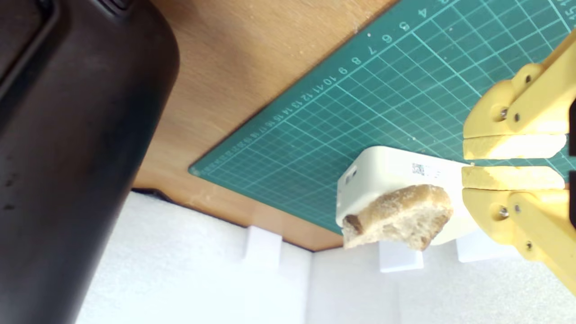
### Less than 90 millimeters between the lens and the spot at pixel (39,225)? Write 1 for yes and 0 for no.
0

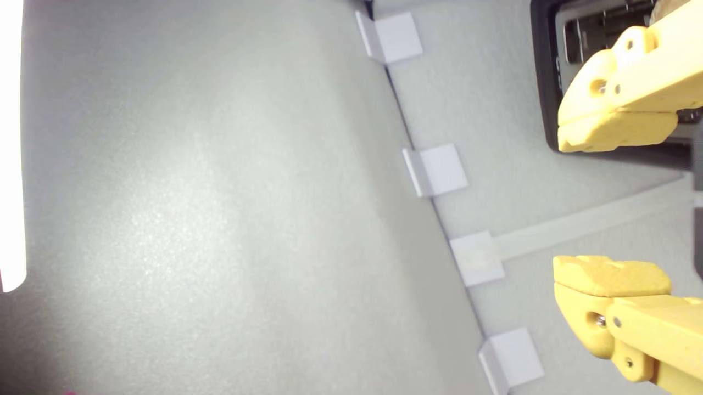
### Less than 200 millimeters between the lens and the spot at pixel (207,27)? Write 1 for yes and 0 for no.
0

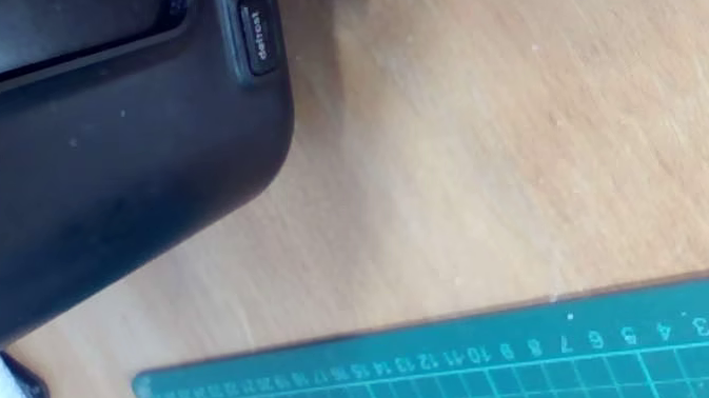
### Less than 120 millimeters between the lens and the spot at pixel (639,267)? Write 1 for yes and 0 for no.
0

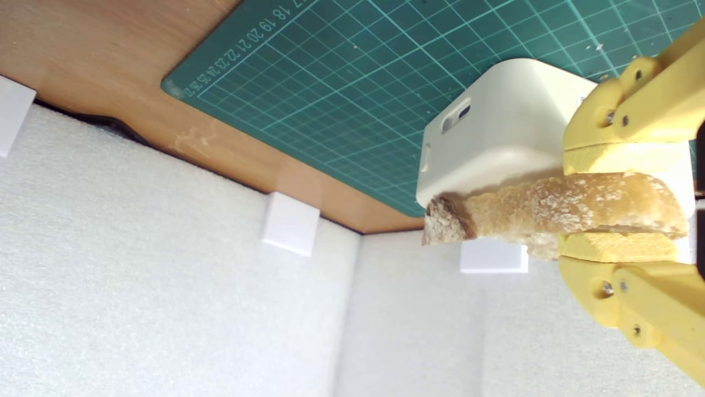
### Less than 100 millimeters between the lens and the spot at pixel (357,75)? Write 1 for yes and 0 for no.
0

